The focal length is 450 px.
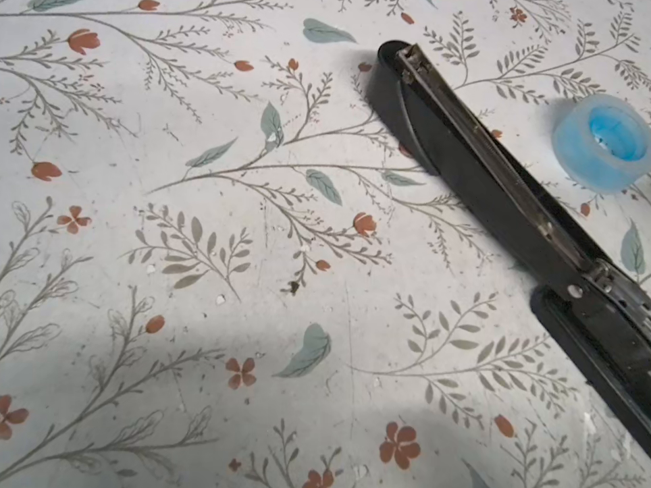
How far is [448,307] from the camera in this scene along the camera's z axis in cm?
21.2

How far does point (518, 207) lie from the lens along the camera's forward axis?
21.2 centimetres

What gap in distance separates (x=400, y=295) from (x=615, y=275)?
3.66 inches

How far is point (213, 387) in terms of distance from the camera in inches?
6.76

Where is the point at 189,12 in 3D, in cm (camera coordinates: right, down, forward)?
(-7.6, -11.9, 25.4)

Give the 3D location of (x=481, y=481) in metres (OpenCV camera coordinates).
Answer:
(0.062, 0.089, 0.181)

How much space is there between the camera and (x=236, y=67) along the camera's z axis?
0.245 metres

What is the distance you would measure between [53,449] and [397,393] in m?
0.130

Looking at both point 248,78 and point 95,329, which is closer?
point 95,329

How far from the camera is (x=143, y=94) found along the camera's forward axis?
223mm

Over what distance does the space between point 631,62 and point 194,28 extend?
11.45 inches

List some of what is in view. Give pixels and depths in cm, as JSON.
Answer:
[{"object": "floral tabletop", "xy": [2, 283], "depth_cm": 16.9}]

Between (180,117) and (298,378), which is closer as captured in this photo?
(298,378)

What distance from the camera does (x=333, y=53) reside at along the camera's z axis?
267mm

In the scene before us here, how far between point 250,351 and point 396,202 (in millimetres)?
102

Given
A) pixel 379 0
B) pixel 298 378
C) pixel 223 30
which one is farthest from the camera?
pixel 379 0

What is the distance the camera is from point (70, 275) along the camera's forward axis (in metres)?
0.177

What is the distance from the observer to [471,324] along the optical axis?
21.1 centimetres
